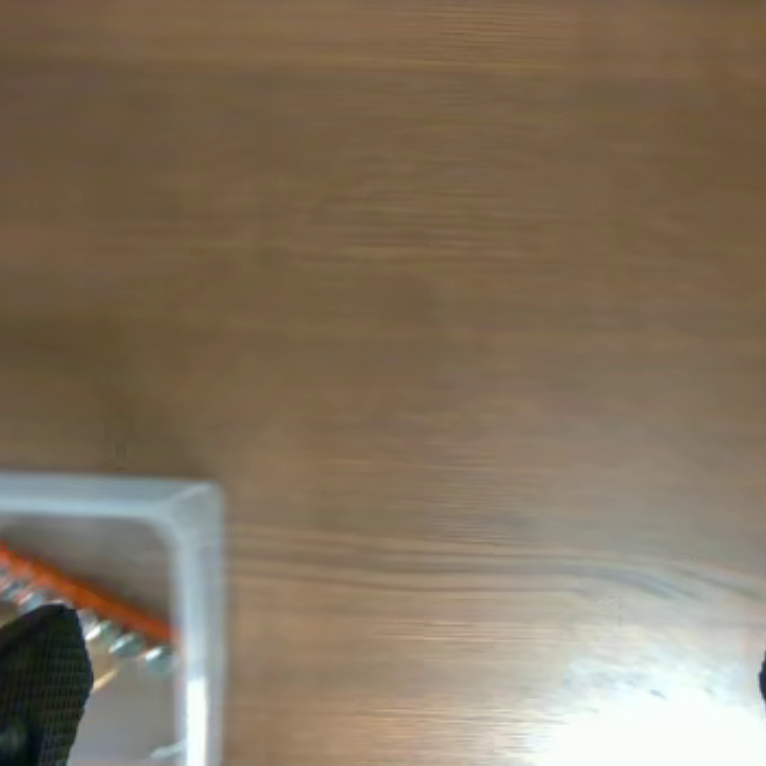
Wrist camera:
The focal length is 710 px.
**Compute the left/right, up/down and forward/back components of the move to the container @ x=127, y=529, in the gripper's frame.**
157 millimeters left / 156 millimeters down / 236 millimeters forward.

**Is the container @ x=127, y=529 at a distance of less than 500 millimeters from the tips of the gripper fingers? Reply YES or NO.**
YES.

